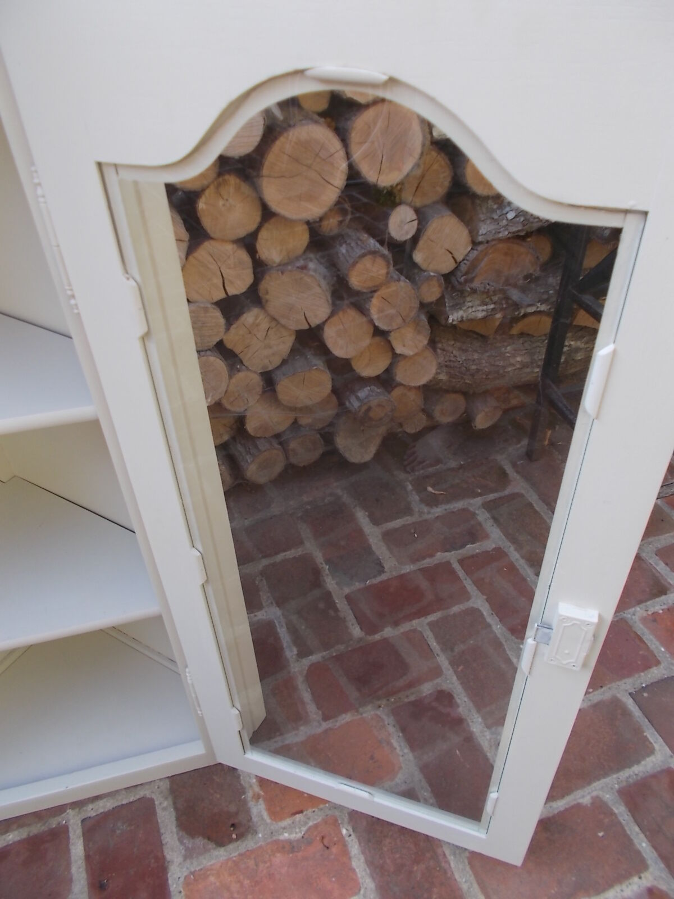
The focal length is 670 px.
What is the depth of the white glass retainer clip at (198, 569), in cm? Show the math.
Edges: (194, 547), (203, 585)
True size ~ 3.7 cm
Size in the image = sqrt((203 - 194)**2 + (585 - 547)**2) = 39 px
Distance = focal length * true size / size in the image = 670 * 3.7 / 39 = 63.6 cm
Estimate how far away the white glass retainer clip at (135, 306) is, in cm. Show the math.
Edges: (130, 276), (143, 337)
True size ~ 4.4 cm
Size in the image = sqrt((143 - 130)**2 + (337 - 276)**2) = 62 px
Distance = focal length * true size / size in the image = 670 * 4.4 / 62 = 47.5 cm
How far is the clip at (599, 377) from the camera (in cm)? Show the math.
Edges: (611, 343), (591, 418)
True size ~ 4.5 cm
Size in the image = sqrt((611 - 591)**2 + (418 - 343)**2) = 78 px
Distance = focal length * true size / size in the image = 670 * 4.5 / 78 = 38.7 cm
